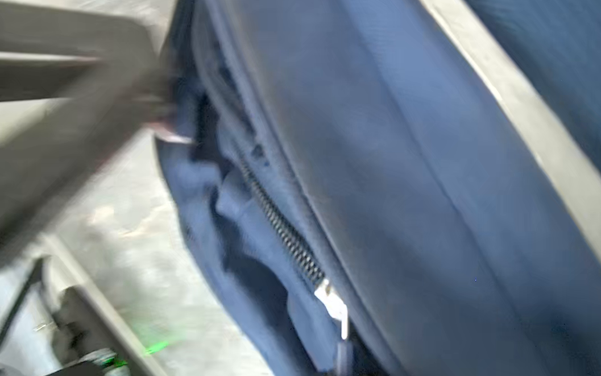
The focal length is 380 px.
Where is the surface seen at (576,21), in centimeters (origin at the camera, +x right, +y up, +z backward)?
(4.8, 2.7, -6.0)

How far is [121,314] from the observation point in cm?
35.0

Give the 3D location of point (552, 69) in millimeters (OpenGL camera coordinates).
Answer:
(44, 19, -61)

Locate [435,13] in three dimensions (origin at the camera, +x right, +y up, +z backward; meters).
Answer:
(0.027, 0.033, -0.073)

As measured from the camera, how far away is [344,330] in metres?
0.09

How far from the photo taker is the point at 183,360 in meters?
0.30

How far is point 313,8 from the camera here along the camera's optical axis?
0.09 m

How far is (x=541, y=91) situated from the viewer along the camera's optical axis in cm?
6.2

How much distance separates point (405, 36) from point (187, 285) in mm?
264

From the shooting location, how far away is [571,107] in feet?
0.20

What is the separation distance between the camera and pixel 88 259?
0.38 m

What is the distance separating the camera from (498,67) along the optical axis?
2.59 inches

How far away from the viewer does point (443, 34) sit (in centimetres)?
7.1

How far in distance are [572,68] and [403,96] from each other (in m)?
0.03

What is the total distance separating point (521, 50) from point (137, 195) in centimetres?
32.1
